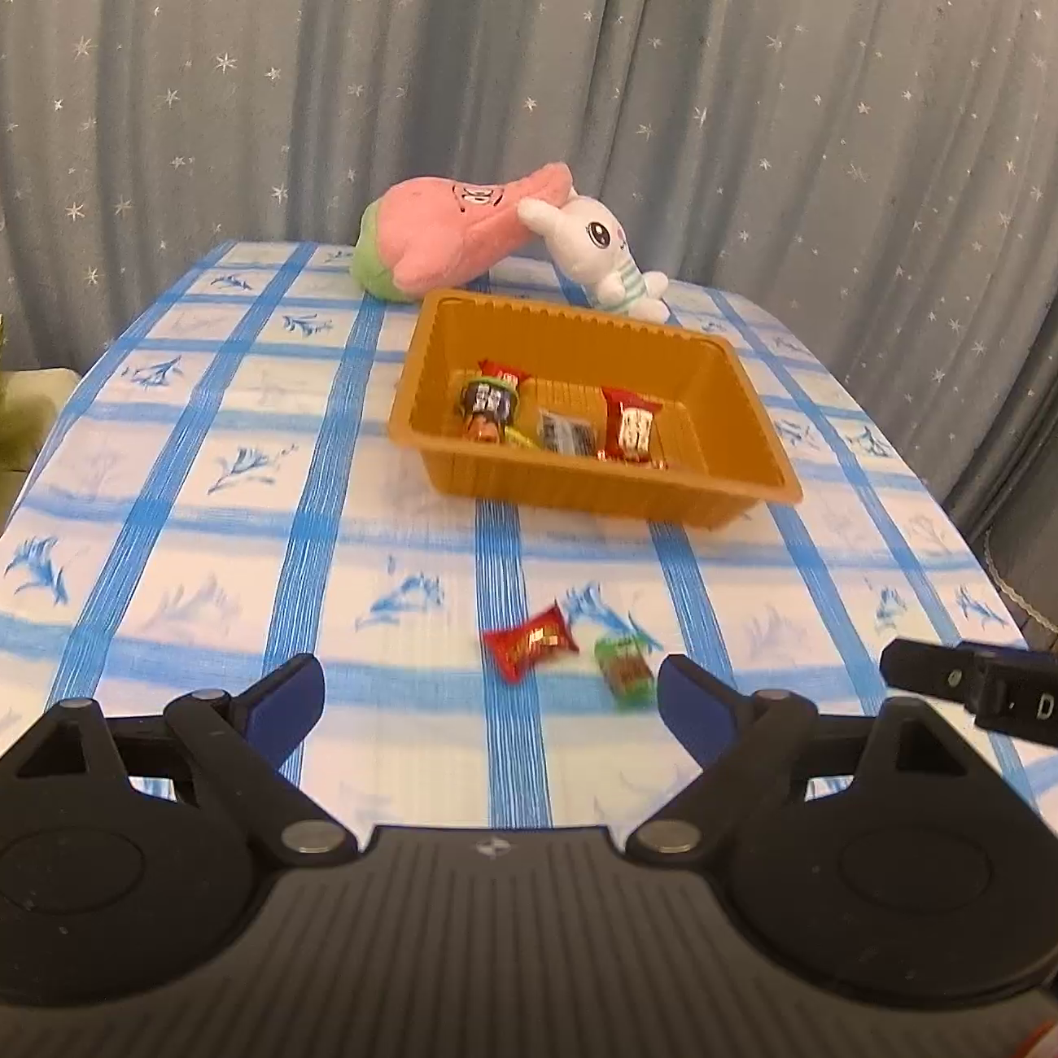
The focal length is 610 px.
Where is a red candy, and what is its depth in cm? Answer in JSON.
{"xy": [531, 640], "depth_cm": 31.7}
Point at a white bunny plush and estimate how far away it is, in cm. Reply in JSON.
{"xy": [602, 253], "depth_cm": 56.9}
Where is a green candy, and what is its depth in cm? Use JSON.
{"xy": [624, 670], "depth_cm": 31.3}
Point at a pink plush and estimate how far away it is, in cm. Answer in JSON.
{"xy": [452, 233], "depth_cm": 56.2}
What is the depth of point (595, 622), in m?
0.351
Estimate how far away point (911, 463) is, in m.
1.129
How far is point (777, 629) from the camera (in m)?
0.364
